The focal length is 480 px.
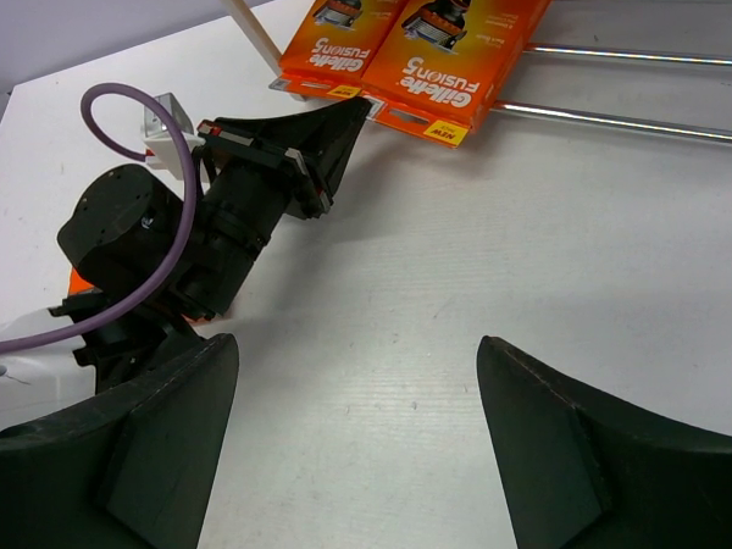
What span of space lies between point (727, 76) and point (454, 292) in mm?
249

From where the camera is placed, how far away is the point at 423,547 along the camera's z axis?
31.3cm

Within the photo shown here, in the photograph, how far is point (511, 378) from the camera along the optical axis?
11.3cm

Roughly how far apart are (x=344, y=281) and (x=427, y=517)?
7.47 inches

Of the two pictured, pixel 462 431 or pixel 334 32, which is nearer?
pixel 462 431

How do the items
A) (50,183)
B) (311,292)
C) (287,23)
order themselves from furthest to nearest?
1. (50,183)
2. (287,23)
3. (311,292)

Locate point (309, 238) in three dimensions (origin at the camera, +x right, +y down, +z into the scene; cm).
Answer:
(-5.2, -3.3, 43.7)

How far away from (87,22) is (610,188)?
698 mm

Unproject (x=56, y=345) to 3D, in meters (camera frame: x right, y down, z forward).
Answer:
(-0.182, 0.042, 0.277)

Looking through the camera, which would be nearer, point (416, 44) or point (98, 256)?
point (98, 256)

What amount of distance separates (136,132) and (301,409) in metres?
0.433

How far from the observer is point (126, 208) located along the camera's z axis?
0.271 meters

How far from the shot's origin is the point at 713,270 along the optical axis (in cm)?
30.8

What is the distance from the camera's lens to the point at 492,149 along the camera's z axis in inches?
15.69

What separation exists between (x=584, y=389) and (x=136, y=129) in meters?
0.641

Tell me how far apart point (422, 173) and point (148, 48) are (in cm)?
48.4

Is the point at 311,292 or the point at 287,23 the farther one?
the point at 287,23

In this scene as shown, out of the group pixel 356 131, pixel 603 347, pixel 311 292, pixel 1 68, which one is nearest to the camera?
pixel 603 347

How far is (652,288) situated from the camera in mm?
317

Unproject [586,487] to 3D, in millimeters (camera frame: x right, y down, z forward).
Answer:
(35, 34, 76)

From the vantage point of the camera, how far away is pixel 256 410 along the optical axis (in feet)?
1.297

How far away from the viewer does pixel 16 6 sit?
63.5 centimetres

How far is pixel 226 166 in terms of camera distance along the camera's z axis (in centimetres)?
34.9
